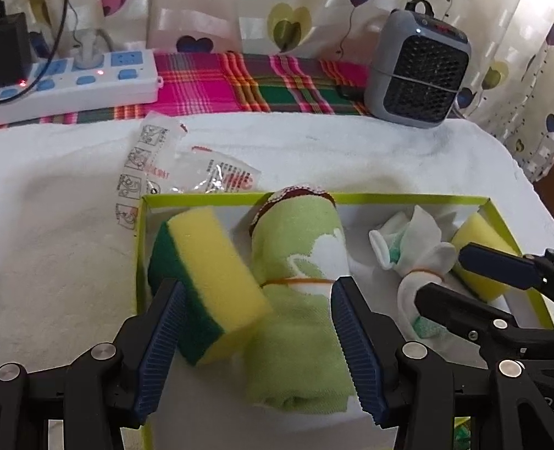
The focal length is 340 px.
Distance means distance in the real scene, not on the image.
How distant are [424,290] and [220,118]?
0.223 m

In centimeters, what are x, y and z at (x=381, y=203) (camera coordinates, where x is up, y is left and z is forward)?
(1.4, -7.1, 22.2)

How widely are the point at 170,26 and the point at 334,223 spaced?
313 mm

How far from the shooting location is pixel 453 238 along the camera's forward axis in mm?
220

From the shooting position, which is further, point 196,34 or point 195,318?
point 196,34

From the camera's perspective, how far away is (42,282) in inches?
6.20

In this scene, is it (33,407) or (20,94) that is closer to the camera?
(33,407)

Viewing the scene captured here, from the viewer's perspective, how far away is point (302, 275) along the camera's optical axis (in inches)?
6.11

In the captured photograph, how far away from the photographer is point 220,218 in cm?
19.4

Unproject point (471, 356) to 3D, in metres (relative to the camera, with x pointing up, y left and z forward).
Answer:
(-0.093, -0.134, 0.194)

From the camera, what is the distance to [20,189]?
186 mm

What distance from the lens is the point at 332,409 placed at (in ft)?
0.458

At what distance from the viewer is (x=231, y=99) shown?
1.081 ft

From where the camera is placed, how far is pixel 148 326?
0.286ft

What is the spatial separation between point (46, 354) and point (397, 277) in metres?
0.217

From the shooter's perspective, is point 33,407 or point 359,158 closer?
point 33,407

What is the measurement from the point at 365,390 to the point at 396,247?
0.450 ft
